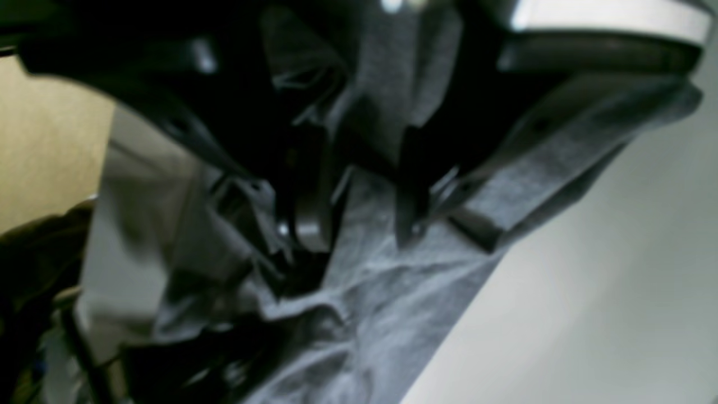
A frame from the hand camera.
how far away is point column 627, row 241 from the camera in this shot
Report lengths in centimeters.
19.2cm
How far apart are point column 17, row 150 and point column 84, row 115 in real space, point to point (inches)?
14.4in
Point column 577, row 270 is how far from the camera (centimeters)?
20.2cm
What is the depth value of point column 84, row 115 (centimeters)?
98.7cm
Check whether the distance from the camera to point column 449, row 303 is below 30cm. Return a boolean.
true
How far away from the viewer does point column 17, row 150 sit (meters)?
1.051m
